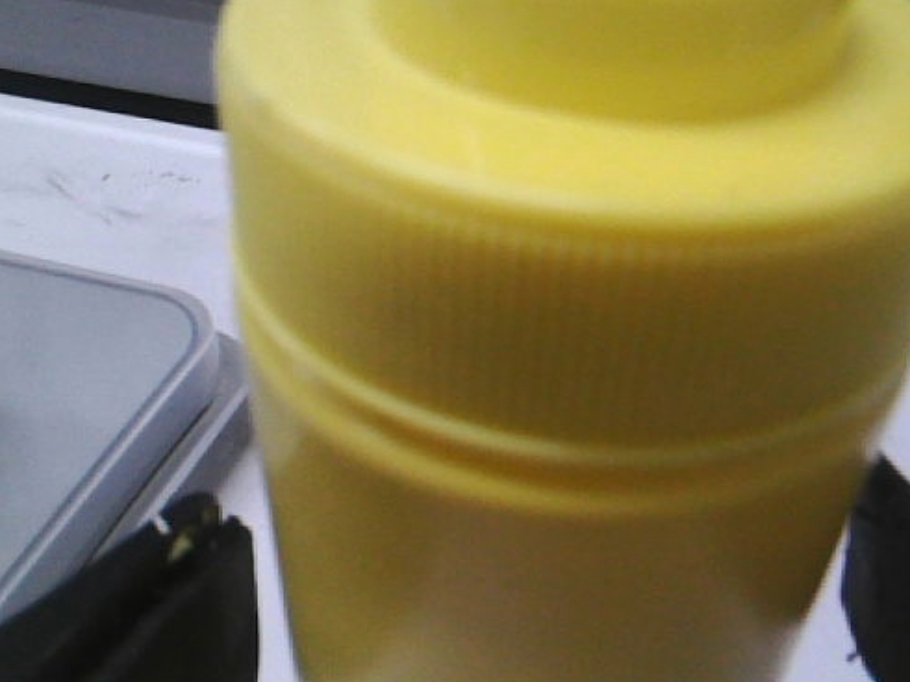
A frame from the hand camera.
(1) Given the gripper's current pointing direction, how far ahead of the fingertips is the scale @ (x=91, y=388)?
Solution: 97 mm
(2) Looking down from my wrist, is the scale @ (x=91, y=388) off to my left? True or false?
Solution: true
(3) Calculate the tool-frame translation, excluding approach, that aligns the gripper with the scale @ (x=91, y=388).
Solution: 106 mm left; 24 mm down
